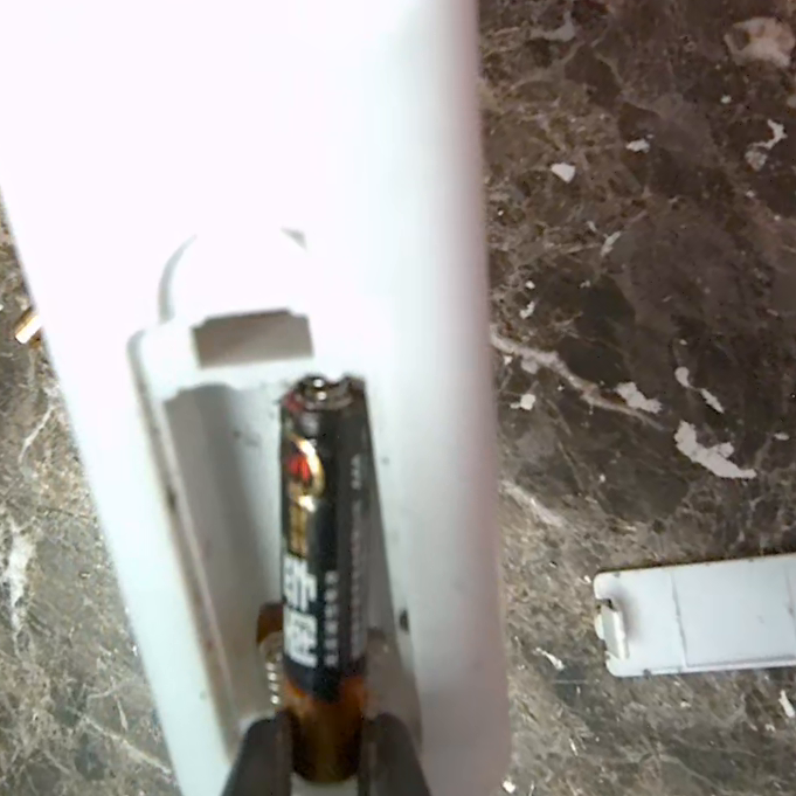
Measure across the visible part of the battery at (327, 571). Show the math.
True span ≈ 4.3 cm
Edges: (327, 379), (327, 782)
Span in pixels = 782 - 379 = 403 px
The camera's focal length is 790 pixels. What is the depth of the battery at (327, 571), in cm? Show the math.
Depth = focal length * true span / span in pixels = 790 * 4.3 / 403 = 8.4 cm
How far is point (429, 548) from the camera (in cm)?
8.7
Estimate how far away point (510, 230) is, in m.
0.22
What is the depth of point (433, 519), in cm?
8.6
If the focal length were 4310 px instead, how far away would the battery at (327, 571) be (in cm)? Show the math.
Depth = focal length * true span / span in pixels = 4310 * 4.3 / 403 = 46.0 cm
